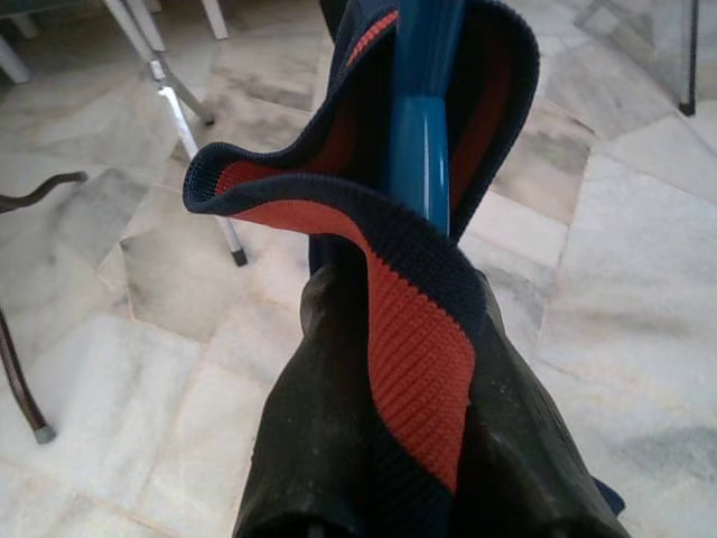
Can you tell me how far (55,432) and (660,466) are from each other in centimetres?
96.6

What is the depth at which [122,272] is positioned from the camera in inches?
34.86

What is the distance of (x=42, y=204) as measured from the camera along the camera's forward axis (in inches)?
39.47

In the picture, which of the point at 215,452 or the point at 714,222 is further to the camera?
the point at 714,222

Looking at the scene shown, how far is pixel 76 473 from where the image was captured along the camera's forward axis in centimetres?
72.4

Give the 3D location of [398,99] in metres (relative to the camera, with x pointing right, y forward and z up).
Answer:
(0.006, 0.071, 0.027)

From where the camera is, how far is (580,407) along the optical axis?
2.349ft

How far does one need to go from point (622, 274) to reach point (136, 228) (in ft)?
3.179

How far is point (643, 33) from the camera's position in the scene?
118.1cm

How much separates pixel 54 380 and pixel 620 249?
1.077 metres

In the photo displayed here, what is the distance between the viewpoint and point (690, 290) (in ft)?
2.627

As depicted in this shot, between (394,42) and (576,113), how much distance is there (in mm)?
1141

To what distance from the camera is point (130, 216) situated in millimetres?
957

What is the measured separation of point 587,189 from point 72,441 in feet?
3.522

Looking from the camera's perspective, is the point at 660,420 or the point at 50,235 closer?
the point at 660,420

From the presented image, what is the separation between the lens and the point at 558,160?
3.166 ft

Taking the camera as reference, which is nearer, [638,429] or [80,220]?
[638,429]

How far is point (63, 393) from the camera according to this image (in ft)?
2.590

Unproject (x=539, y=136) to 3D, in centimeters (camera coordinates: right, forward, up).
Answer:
(41.1, 100.9, 30.3)

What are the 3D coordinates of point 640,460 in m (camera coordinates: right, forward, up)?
(0.417, 0.656, -0.281)

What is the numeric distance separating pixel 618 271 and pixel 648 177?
25.2 centimetres

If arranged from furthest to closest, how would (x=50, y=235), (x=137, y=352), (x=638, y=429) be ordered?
(x=50, y=235) > (x=137, y=352) > (x=638, y=429)

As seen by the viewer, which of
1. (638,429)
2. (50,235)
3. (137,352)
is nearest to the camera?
(638,429)
